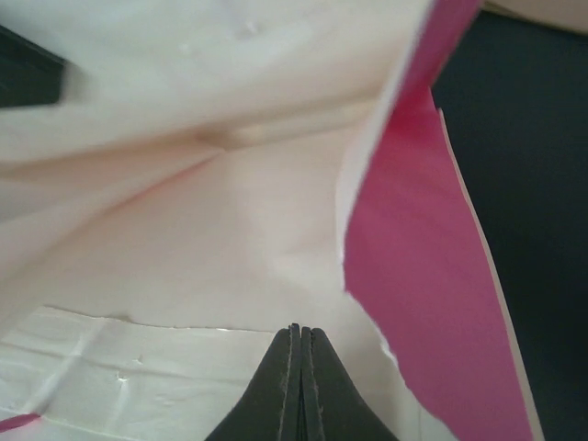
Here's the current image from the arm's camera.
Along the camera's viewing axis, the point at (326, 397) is 0.06 m out.
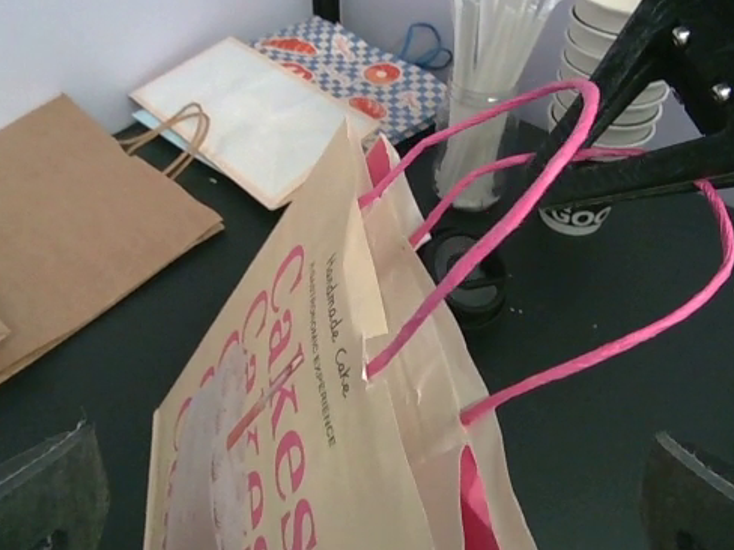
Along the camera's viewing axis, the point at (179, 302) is 0.50 m out.
